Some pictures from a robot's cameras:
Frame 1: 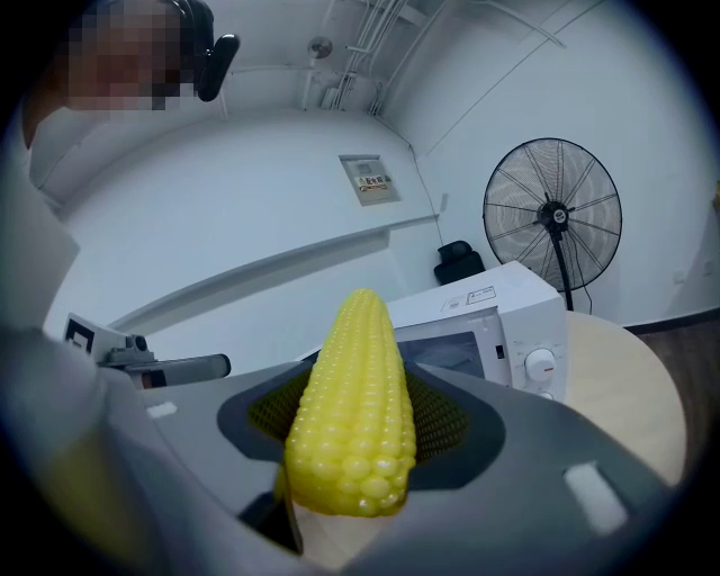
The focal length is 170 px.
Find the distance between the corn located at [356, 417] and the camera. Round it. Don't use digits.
six centimetres
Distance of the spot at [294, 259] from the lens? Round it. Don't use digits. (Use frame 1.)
one hundred sixteen centimetres
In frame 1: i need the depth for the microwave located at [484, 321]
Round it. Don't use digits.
twenty-one centimetres
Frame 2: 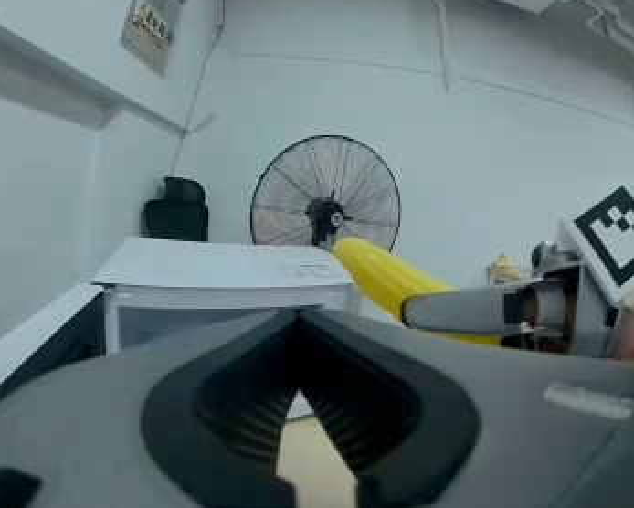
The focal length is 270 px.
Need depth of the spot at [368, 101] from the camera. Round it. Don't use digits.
one hundred sixty-six centimetres
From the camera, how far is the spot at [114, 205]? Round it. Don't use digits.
one hundred nine centimetres
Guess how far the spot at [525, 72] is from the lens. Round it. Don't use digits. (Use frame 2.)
one hundred sixty-five centimetres
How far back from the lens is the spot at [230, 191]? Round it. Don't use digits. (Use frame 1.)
ninety-two centimetres
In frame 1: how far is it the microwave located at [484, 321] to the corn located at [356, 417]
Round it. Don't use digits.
twenty-three centimetres
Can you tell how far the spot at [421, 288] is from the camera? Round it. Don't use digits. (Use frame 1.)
one hundred thirty-eight centimetres
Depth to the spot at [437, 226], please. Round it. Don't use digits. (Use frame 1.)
one hundred fifty-seven centimetres
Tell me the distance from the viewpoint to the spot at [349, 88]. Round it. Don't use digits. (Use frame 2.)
one hundred sixty-four centimetres
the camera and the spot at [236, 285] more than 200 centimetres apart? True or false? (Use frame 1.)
false
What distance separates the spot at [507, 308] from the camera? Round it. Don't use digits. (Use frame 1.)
sixteen centimetres
